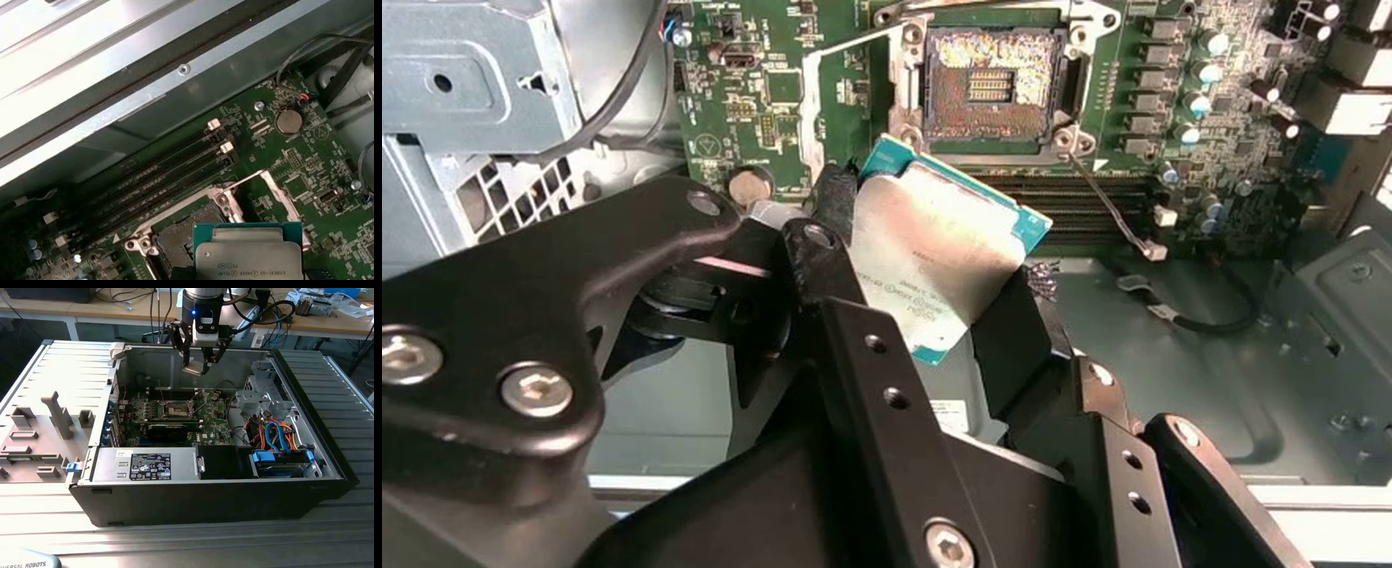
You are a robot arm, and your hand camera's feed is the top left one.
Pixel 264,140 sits 30.5 centimetres from the camera.
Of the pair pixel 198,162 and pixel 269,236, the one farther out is pixel 198,162.
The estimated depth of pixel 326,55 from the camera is 31.5 centimetres.
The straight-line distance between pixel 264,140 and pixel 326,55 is 9.3 centimetres.
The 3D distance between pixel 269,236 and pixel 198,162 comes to 15.9 centimetres.
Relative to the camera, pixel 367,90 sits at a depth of 31.2 centimetres.
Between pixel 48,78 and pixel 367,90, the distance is 27.9 centimetres.
